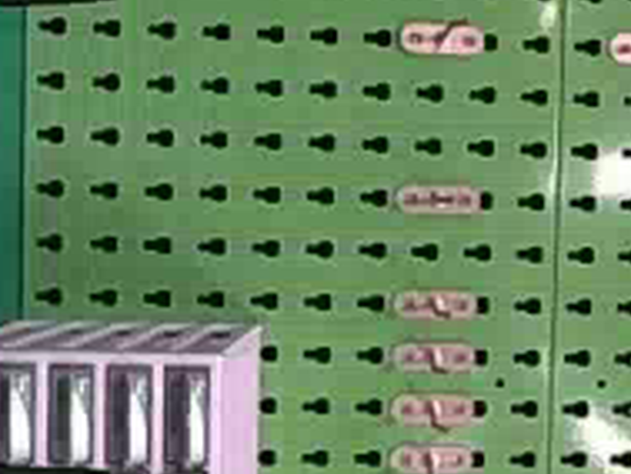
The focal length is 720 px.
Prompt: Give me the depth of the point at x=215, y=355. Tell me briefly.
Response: The depth of the point at x=215, y=355 is 55.7 cm.

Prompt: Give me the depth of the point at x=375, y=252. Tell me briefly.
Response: The depth of the point at x=375, y=252 is 71.0 cm.

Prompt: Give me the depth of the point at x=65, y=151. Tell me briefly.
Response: The depth of the point at x=65, y=151 is 71.4 cm.

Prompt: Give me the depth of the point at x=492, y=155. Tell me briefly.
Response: The depth of the point at x=492, y=155 is 69.6 cm.

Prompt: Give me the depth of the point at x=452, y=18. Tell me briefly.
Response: The depth of the point at x=452, y=18 is 66.6 cm.

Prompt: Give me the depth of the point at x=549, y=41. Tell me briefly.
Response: The depth of the point at x=549, y=41 is 65.8 cm.

